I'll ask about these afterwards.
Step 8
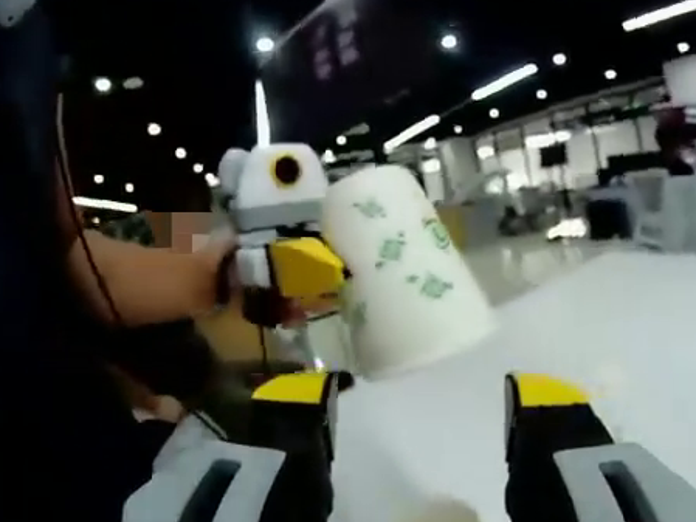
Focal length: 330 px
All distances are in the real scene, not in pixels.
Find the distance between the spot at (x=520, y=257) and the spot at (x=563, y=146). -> 69.1in
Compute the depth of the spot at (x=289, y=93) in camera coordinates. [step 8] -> It's 32.2in away.
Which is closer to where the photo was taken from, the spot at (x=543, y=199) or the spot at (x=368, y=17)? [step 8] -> The closer one is the spot at (x=368, y=17).
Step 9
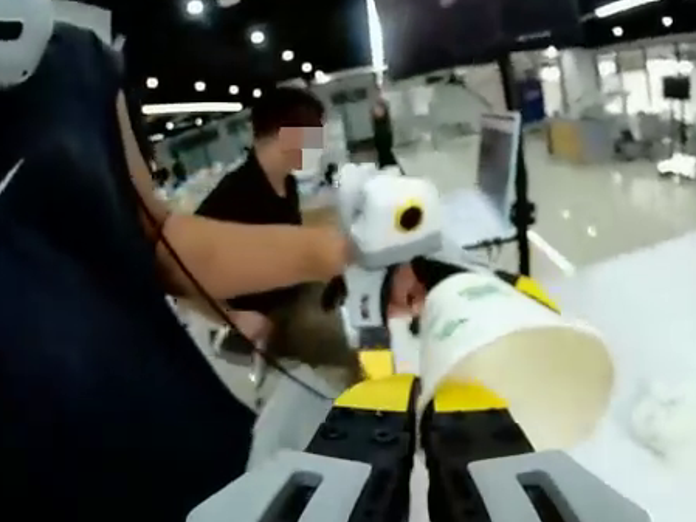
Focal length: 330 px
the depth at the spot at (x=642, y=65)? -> 118.9in.
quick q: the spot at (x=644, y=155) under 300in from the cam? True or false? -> True.
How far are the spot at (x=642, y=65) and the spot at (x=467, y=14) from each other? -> I'd say 231.4in.
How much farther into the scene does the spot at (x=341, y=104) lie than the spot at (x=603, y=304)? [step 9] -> The spot at (x=341, y=104) is farther by 229.1in.
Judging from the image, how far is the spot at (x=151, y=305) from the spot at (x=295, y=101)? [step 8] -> I get 27.3in.
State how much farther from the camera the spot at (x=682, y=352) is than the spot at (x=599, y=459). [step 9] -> Roughly 2.0in farther from the camera.
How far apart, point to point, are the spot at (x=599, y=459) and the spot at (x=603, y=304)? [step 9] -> They're about 14.6in apart.
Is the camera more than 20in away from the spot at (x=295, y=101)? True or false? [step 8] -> True.
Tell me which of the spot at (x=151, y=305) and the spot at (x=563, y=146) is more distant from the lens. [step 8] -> My answer is the spot at (x=563, y=146).
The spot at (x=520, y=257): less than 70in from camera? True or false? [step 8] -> False.
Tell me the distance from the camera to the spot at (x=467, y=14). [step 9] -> Roughly 18.8in.
